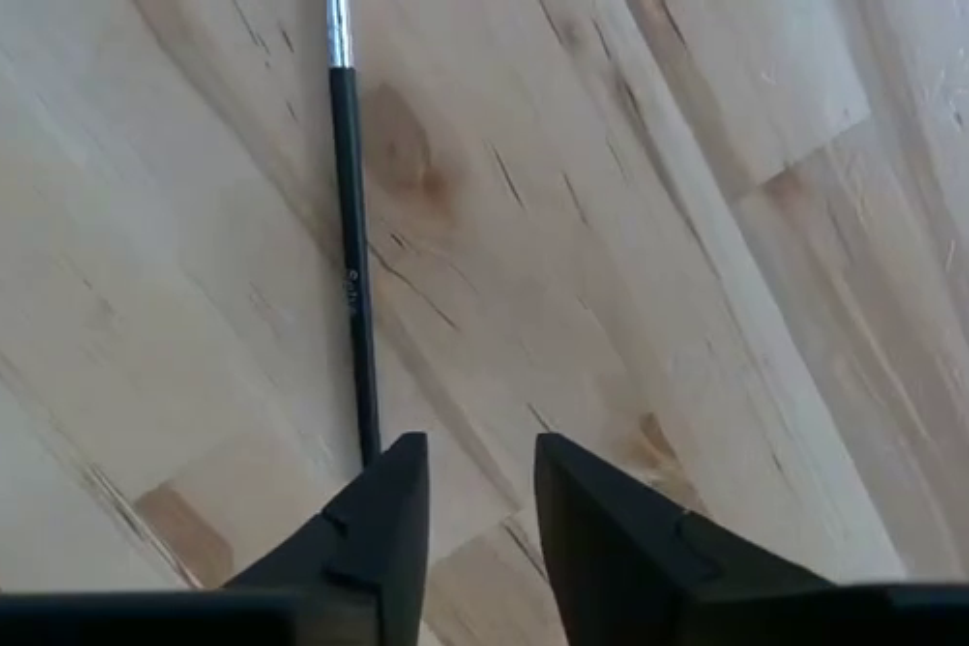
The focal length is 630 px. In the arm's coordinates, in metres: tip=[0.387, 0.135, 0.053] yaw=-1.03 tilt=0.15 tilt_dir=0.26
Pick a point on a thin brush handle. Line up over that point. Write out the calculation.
Thin brush handle: pixel (345, 97)
Where the gripper would land: (462, 373)
Gap right in the image ~ -0.029 m
Gap up in the image ~ 0.068 m
Image right, in the arm's axes = (cos(yaw), sin(yaw)) = (cos(-1.03), sin(-1.03)) = (0.515, -0.857)
Image up, in the arm's axes = (-sin(yaw), cos(yaw)) = (0.857, 0.515)
Move = gap right * image right + gap up * image up = -0.029 * (0.515, -0.857) + 0.068 * (0.857, 0.515) = (0.043, 0.060) m
Target = tip + move = (0.387, 0.135) + (0.043, 0.060) = (0.430, 0.195) m
Distance to move = sqrt(0.043**2 + 0.060**2) = 0.074 m
Lined up to begin with (within 0.02 m)? 0.074 >= 0.02, so no
